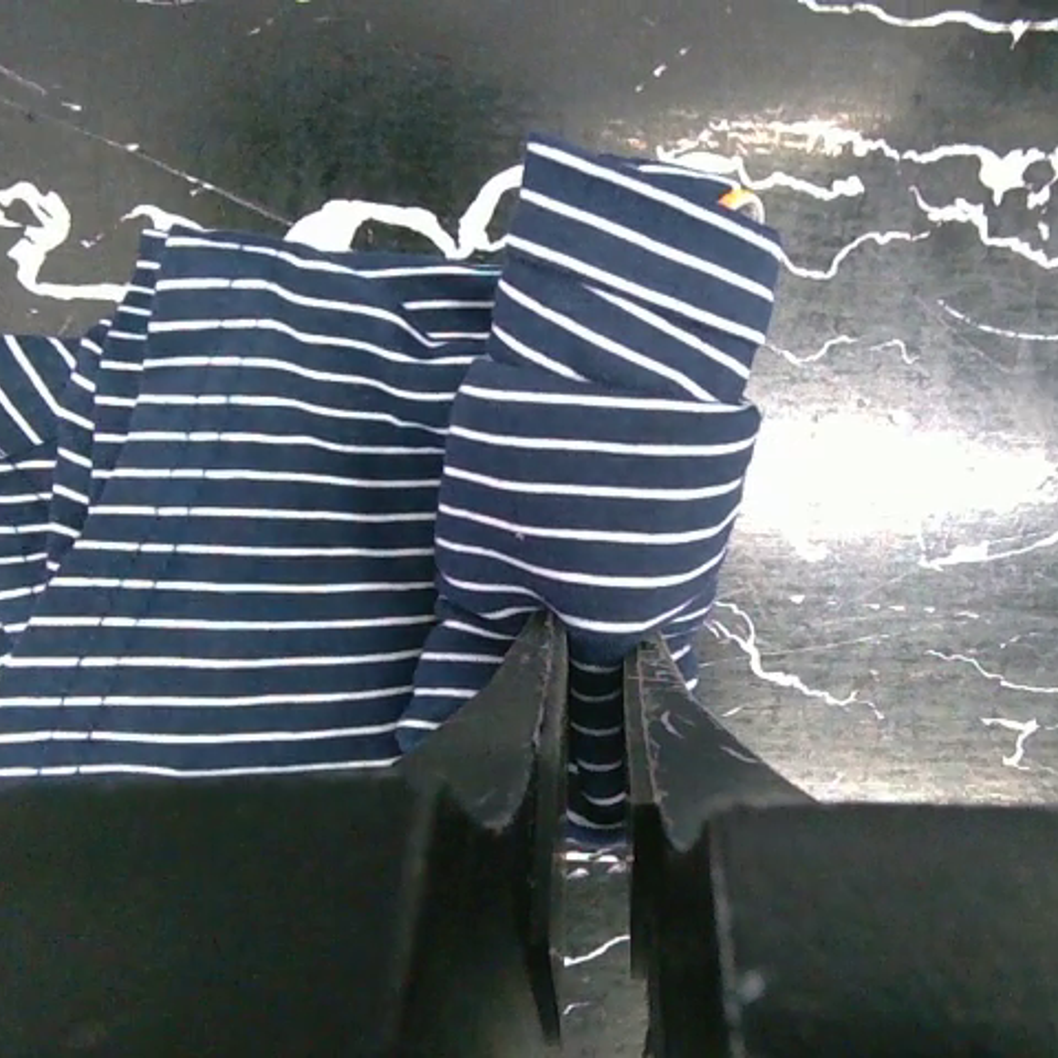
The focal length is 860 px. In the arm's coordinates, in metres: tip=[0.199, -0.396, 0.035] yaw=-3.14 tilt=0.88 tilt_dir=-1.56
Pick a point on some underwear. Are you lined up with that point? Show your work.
Underwear: at (329, 488)
Spot straight below the gripper: (604, 648)
Gap right in the picture: about -0.049 m
Gap up in the picture: about 0.027 m
Picture right, in the arm's axes = (cos(yaw), sin(yaw)) = (cos(-3.14), sin(-3.14)) = (-1.000, -0.002)
Picture up, in the arm's axes = (-sin(yaw), cos(yaw)) = (0.002, -1.000)
Move = gap right * picture right + gap up * picture up = -0.049 * (-1.000, -0.002) + 0.027 * (0.002, -1.000) = (0.049, -0.027) m
Target = tip + move = (0.199, -0.396) + (0.049, -0.027) = (0.248, -0.423) m
Length of the move = sqrt(0.049^2 + (-0.027)^2) = 0.056 m
Lined up (within 0.02 m)? 0.056 >= 0.02, so no
